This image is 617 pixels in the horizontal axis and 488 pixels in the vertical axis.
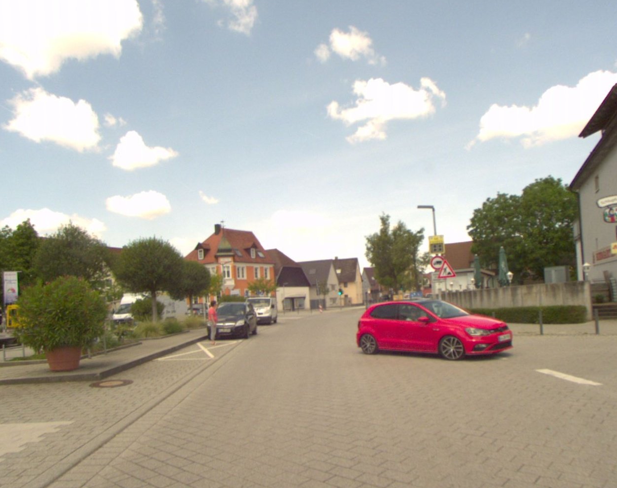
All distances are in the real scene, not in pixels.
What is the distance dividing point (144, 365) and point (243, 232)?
6097 centimetres

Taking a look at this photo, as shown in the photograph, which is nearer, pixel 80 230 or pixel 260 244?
pixel 80 230

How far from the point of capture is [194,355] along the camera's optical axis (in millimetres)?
13975

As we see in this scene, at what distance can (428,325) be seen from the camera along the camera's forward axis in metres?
10.3

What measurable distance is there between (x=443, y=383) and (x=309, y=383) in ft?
8.26

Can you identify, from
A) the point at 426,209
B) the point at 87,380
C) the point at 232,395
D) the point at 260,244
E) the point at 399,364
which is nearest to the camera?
the point at 232,395

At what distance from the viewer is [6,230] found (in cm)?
5847

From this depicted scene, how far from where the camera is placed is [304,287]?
75133 millimetres

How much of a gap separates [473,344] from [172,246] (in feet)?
52.3

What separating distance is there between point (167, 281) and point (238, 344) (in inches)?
219

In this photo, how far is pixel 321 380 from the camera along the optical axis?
28.7 feet

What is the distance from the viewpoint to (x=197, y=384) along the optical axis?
9082 mm

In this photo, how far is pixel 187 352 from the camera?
1491 cm

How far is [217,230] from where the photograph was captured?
68020 mm

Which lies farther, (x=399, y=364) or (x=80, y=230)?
(x=80, y=230)

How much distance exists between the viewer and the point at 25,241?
51.3 m

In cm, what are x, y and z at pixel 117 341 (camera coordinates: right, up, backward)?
(-649, -334, -1498)

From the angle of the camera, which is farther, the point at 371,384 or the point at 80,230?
the point at 80,230

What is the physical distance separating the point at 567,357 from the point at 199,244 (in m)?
59.5

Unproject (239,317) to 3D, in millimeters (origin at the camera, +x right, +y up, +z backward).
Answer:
(-3020, -3232, -19237)

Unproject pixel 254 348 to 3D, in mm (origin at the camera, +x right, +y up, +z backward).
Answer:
(-1981, -3795, -15864)

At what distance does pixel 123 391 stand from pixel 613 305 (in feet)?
63.4

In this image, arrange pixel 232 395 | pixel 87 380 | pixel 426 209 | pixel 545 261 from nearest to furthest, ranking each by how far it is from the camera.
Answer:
pixel 232 395, pixel 87 380, pixel 426 209, pixel 545 261
